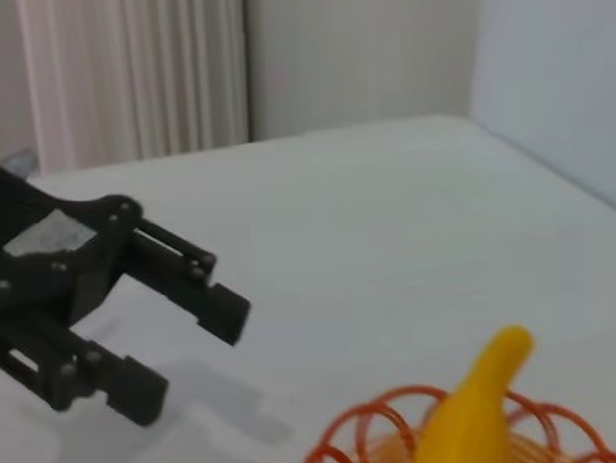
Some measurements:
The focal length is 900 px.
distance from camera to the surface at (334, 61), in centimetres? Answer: 111.4 cm
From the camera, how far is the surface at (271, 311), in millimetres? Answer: 490 mm
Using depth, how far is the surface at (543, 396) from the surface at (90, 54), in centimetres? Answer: 105.5 cm
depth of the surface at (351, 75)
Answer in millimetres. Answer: 1069 mm
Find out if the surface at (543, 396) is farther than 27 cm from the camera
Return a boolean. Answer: true
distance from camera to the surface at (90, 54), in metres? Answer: 1.325 m
